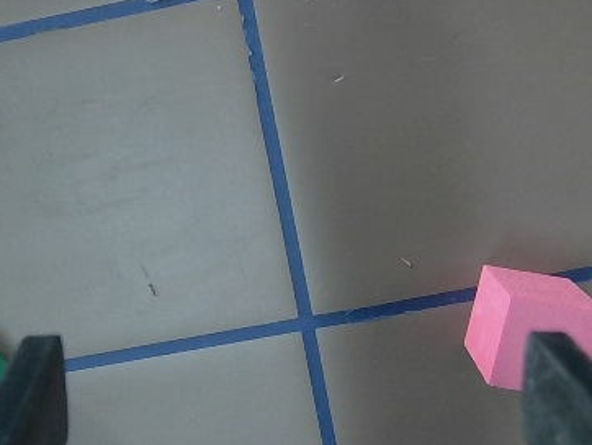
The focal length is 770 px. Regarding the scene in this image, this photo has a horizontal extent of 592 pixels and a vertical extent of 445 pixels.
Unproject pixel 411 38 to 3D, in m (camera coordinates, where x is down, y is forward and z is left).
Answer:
(-0.120, 0.496, -0.075)

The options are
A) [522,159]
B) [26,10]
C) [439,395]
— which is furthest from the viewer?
[439,395]

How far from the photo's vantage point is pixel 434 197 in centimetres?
52.4

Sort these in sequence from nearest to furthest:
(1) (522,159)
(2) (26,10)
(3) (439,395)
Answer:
(2) (26,10) < (1) (522,159) < (3) (439,395)

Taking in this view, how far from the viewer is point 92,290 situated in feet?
1.756

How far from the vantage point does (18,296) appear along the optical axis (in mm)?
535

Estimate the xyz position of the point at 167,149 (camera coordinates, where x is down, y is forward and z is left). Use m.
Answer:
(-0.049, 0.510, 0.087)

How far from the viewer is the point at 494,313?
499 millimetres

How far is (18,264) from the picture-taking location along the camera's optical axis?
528 millimetres

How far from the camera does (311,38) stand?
0.494 m

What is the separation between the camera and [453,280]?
54.0 cm

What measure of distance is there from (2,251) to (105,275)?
2.92 inches

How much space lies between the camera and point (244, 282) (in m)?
0.536

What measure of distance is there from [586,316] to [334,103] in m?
0.202

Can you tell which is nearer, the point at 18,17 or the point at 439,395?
the point at 18,17

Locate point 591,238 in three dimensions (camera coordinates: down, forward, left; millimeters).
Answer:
(10, 534, -198)

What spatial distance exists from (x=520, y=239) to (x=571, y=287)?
43 millimetres

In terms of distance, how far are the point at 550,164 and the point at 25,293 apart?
37.1 centimetres

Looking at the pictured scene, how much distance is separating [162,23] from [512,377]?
312mm

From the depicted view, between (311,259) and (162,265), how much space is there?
103 mm

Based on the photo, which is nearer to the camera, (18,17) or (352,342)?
(18,17)

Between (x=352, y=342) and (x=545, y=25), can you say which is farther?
(x=352, y=342)

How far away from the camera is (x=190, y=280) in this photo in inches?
21.07
